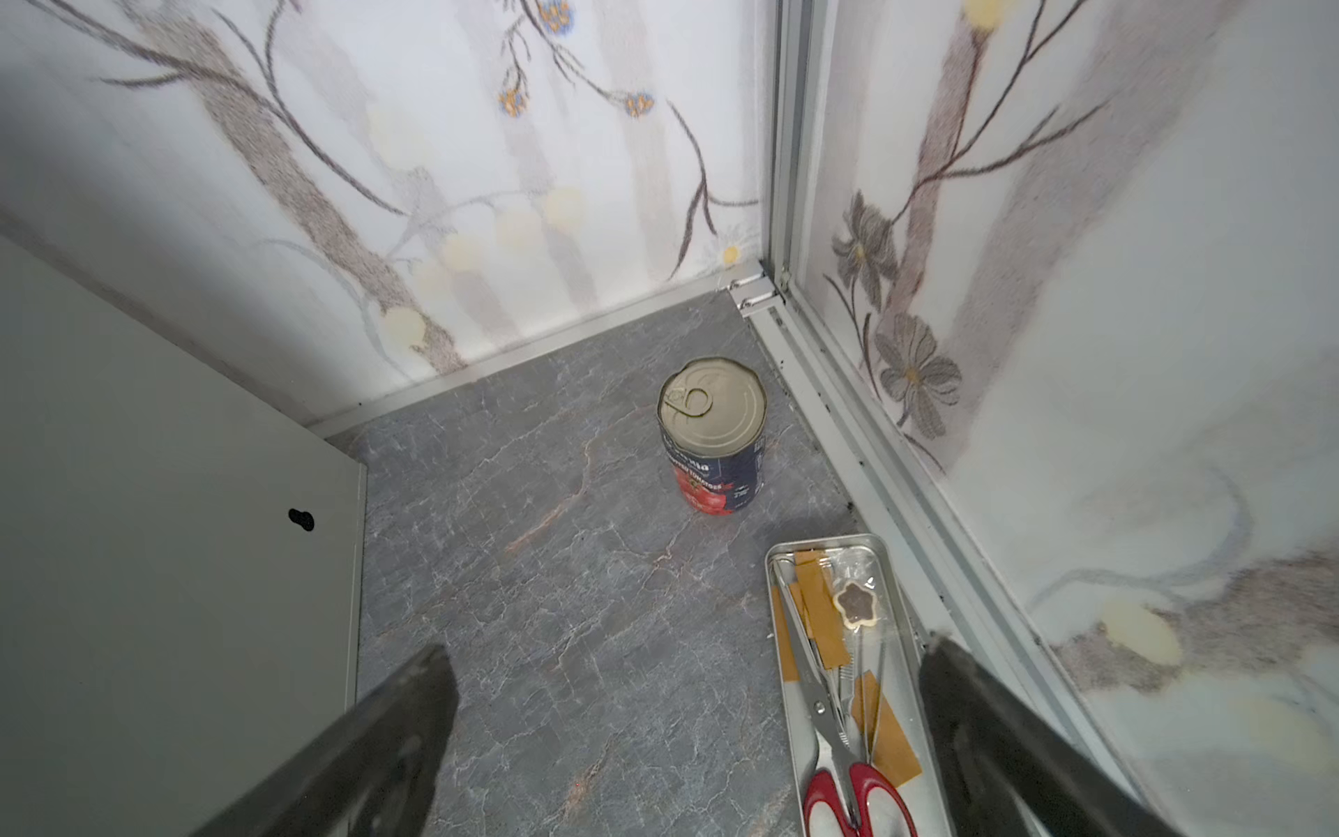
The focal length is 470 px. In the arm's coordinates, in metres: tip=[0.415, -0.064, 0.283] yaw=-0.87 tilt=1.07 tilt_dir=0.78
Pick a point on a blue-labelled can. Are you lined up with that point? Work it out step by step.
Blue-labelled can: pixel (713, 399)
Spot straight below the gripper: (740, 724)
Offset right in the image ~ -0.001 m
Offset up in the image ~ 0.170 m
Image right, in the arm's axes = (cos(yaw), sin(yaw)) = (cos(-0.87), sin(-0.87)) = (0.645, -0.764)
Image up, in the arm's axes = (-sin(yaw), cos(yaw)) = (0.764, 0.645)
Move = offset right * image right + offset up * image up = -0.001 * (0.645, -0.764) + 0.170 * (0.764, 0.645) = (0.129, 0.110) m
New position = tip + move = (0.415, -0.064) + (0.129, 0.110) = (0.544, 0.046) m
Distance to move = sqrt(0.129**2 + 0.110**2) = 0.170 m
Lined up (within 0.02 m)? 0.170 >= 0.02, so no
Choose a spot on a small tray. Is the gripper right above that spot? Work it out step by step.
Small tray: pixel (890, 646)
Spot straight below the gripper: (740, 724)
Offset right in the image ~ 0.105 m
Offset up in the image ~ 0.041 m
Image right, in the arm's axes = (cos(yaw), sin(yaw)) = (cos(-0.87), sin(-0.87)) = (0.645, -0.764)
Image up, in the arm's axes = (-sin(yaw), cos(yaw)) = (0.764, 0.645)
Move = offset right * image right + offset up * image up = 0.105 * (0.645, -0.764) + 0.041 * (0.764, 0.645) = (0.099, -0.054) m
New position = tip + move = (0.415, -0.064) + (0.099, -0.054) = (0.514, -0.118) m
Distance to move = sqrt(0.099**2 + (-0.054)**2) = 0.113 m
Lined up (within 0.02 m)? 0.113 >= 0.02, so no
